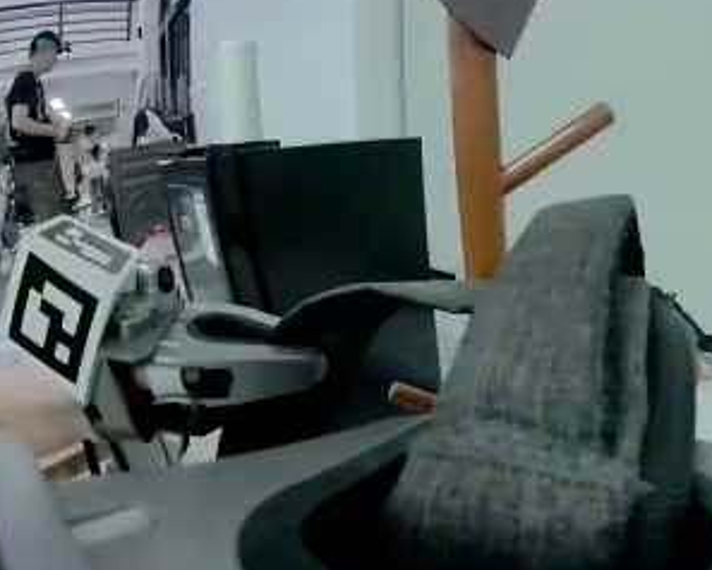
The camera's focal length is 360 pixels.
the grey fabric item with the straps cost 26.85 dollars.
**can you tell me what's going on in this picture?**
a gripper is next to a grey fabric item with straps, close to a wooden stand with pegs, while a person stands in the background.

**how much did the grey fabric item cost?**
it cost 26.85 dollars.

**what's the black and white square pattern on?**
the white cube at the left

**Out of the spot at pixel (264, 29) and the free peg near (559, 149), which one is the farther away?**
The spot at pixel (264, 29)

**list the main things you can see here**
grey fabric straps, wooden stand with pegs, black panel, gripper, marker cube, person

